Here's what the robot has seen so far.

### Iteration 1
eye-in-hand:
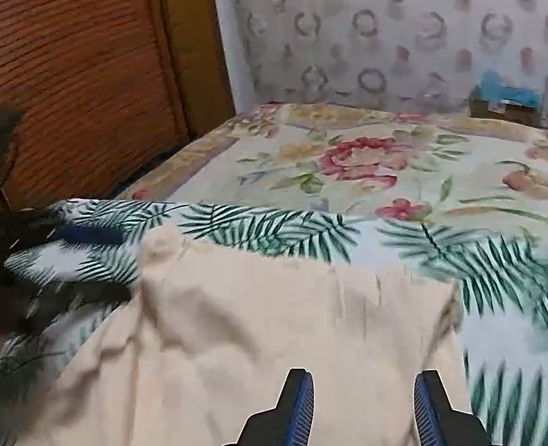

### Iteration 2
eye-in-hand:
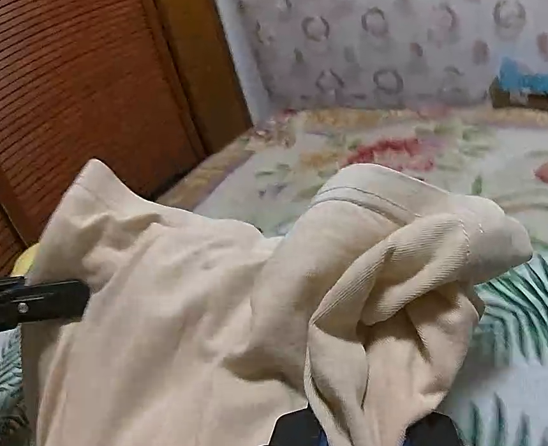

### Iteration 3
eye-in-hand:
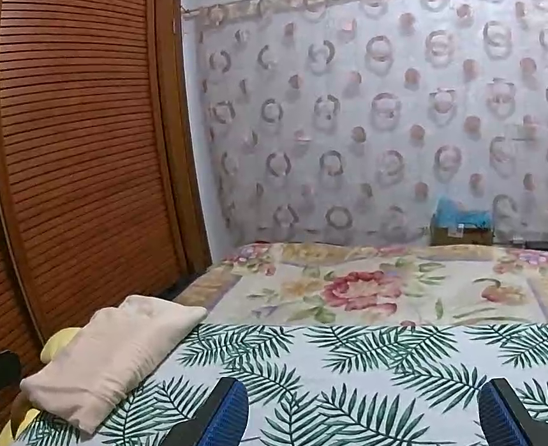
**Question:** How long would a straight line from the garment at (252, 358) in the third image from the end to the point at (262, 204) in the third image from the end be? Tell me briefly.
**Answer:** Just about 74.0 centimetres.

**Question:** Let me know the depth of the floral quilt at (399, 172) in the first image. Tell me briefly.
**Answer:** It's roughly 92.9 centimetres from the lens.

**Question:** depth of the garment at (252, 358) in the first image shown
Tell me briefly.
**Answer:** It's roughly 18.6 centimetres from the lens.

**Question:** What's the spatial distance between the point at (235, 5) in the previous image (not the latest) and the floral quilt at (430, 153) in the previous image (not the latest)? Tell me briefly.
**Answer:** Somewhere around 153.9 centimetres.

